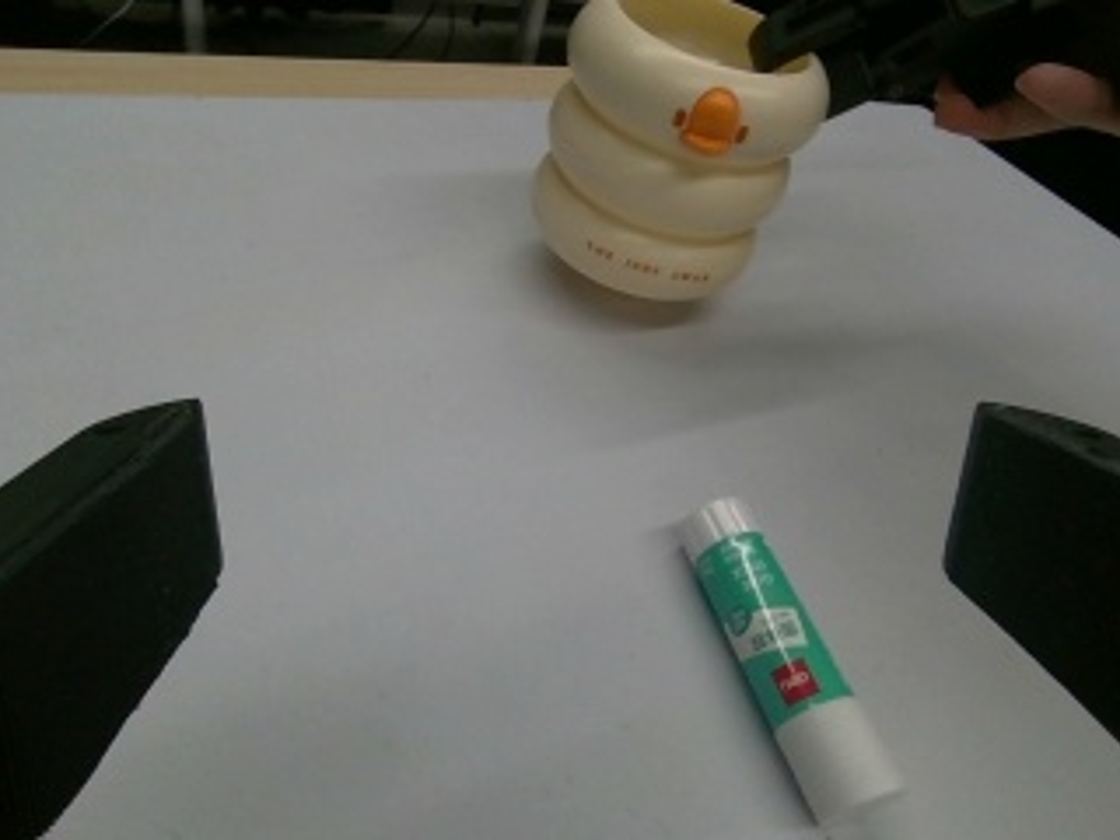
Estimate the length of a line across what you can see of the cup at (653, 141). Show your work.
Physical size ≈ 9.5 cm
Endpoints: (552, 115), (786, 176)
Apparent size = √((786 - 552)² + (176 - 115)²) = 242 px
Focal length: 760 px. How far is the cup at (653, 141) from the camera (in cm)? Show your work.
Distance from the camera = focal length × physical size / apparent size = 760 × 9.5 / 242 = 29.8 cm
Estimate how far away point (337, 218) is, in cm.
35.3
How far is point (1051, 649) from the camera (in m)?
0.080
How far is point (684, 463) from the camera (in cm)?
29.5
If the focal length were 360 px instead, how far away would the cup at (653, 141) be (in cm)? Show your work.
Distance from the camera = focal length × physical size / apparent size = 360 × 9.5 / 242 = 14.1 cm
